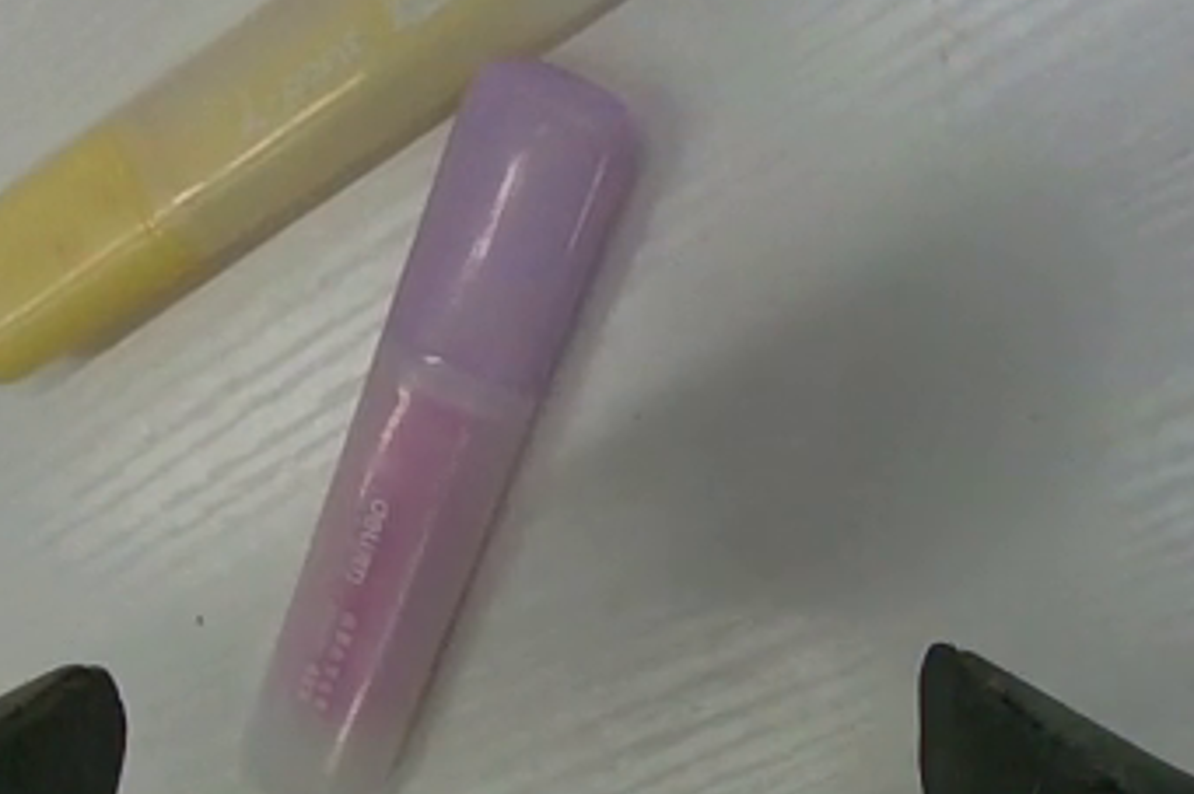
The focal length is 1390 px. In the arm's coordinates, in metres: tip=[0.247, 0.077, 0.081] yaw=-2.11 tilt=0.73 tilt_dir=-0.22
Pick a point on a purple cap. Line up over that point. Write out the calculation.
Purple cap: at (544, 152)
Where the gripper would land: (633, 573)
Gap right in the picture ≈ -0.007 m
Gap up in the picture ≈ 0.059 m
Picture right, in the arm's axes = (cos(yaw), sin(yaw)) = (cos(-2.11), sin(-2.11)) = (-0.513, -0.858)
Picture up, in the arm's axes = (-sin(yaw), cos(yaw)) = (0.858, -0.513)
Move = gap right × picture right + gap up × picture up = -0.007 × (-0.513, -0.858) + 0.059 × (0.858, -0.513) = (0.054, -0.024) m
Goal = tip + move = (0.247, 0.077) + (0.054, -0.024) = (0.301, 0.053) m
Length of the move = √(0.054² + (-0.024)²) = 0.059 m
Lined up before moving (within 0.02 m)? 0.059 ≥ 0.02, so no
